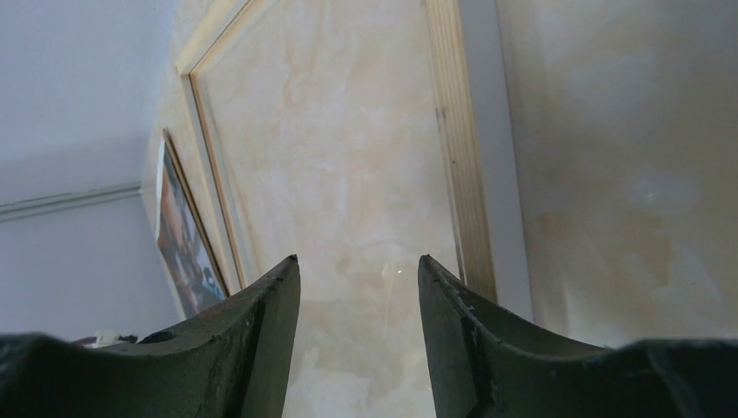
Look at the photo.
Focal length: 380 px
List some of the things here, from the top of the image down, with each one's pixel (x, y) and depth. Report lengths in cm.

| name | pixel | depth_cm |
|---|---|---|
| wooden frame | [225, 21] | 28.0 |
| wooden frame | [472, 105] | 13.0 |
| framed picture | [197, 285] | 62.8 |

